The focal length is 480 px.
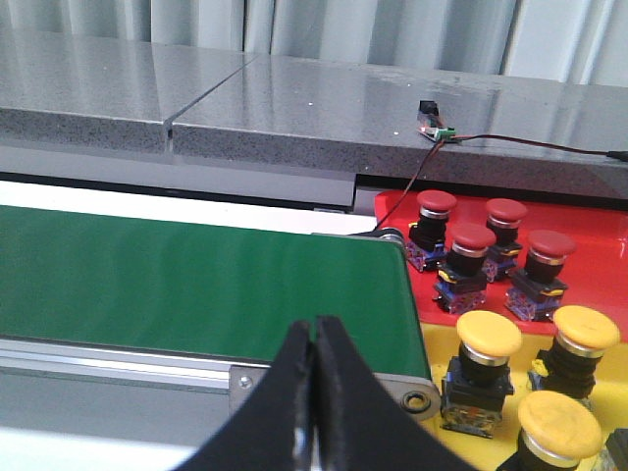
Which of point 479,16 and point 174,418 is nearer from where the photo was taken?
point 174,418

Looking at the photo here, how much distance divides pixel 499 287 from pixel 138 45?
933 mm

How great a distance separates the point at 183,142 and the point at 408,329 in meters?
0.374

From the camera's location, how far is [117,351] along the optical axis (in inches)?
10.33

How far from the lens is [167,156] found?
579 millimetres

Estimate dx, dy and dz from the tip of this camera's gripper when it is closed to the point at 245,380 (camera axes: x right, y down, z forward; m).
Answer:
(-0.038, 0.052, 0.145)

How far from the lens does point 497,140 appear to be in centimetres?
58.7

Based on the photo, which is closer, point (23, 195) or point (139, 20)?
point (23, 195)

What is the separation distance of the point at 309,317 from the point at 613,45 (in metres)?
1.104

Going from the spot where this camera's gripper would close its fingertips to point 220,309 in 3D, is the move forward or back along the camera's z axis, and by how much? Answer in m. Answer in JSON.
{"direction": "forward", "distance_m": 0.183}

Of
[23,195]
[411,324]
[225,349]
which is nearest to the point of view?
[225,349]

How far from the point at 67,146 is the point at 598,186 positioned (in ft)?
2.023

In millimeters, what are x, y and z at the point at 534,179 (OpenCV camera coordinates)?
(253, -51, 551)

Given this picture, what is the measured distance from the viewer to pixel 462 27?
1.107 m

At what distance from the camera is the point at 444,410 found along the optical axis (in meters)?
0.312

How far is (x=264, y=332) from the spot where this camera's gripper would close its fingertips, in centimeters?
17.3

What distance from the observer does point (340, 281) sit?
338 millimetres

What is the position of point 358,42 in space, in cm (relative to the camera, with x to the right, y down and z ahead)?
(11.5, -43.6, 116.6)

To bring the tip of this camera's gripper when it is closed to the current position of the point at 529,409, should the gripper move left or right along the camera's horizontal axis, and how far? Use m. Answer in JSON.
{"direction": "right", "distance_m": 0.103}

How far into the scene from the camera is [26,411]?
1.001 feet

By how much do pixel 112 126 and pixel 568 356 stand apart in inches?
19.90

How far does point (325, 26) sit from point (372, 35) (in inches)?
4.52

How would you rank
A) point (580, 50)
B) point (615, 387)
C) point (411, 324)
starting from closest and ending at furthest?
1. point (411, 324)
2. point (615, 387)
3. point (580, 50)

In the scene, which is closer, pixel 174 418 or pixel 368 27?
pixel 174 418

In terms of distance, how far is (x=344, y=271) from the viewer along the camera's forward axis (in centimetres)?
34.8

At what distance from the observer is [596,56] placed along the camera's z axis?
1.068 metres

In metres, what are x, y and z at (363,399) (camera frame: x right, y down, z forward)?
(0.008, 0.028, 0.078)
